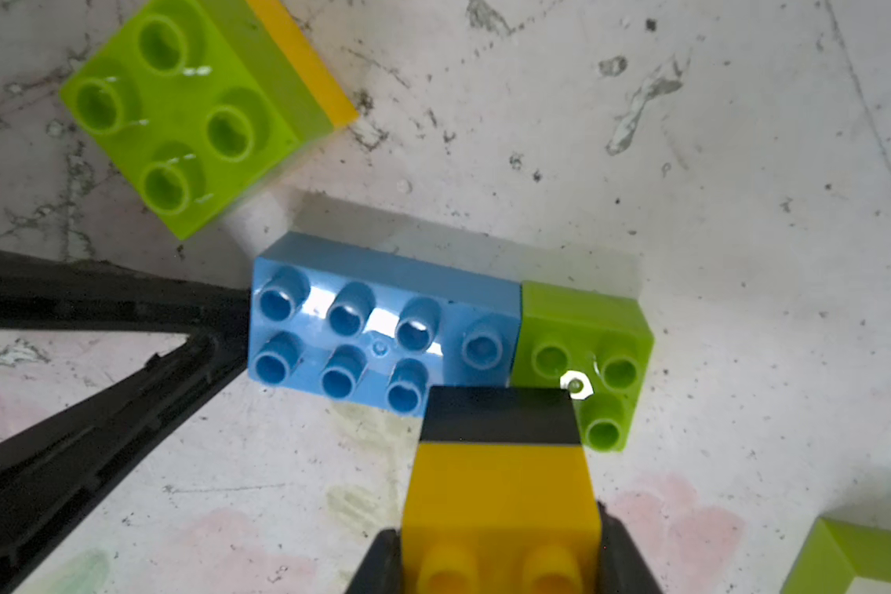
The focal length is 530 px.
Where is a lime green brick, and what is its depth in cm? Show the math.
Pixel: (191, 100)
Endpoints: (110, 159), (272, 39)
Size in the image = sqrt((272 - 110)^2 + (159 - 39)^2) = 202 px
Real size: about 3.5 cm
Depth = focal length * real size / size in the image = 530 * 3.5 / 202 = 9.2 cm
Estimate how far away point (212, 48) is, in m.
0.090
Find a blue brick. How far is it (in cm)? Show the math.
Pixel: (374, 326)
Endpoints: (253, 301), (512, 360)
Size in the image = sqrt((512 - 253)^2 + (360 - 301)^2) = 266 px
Real size: about 6.1 cm
Depth = focal length * real size / size in the image = 530 * 6.1 / 266 = 12.2 cm
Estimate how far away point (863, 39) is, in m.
0.119
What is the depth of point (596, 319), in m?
0.125
